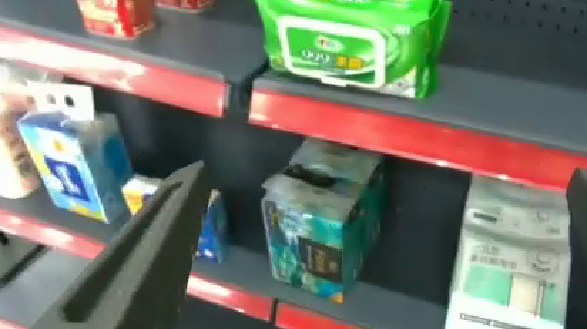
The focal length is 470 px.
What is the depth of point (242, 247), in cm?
84.3
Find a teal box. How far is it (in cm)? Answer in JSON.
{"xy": [324, 195], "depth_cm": 67.0}
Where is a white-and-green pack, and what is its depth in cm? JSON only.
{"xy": [510, 271], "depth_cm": 72.9}
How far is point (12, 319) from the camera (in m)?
1.097
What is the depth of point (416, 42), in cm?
45.2
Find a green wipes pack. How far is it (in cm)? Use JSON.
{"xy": [355, 32], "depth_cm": 45.1}
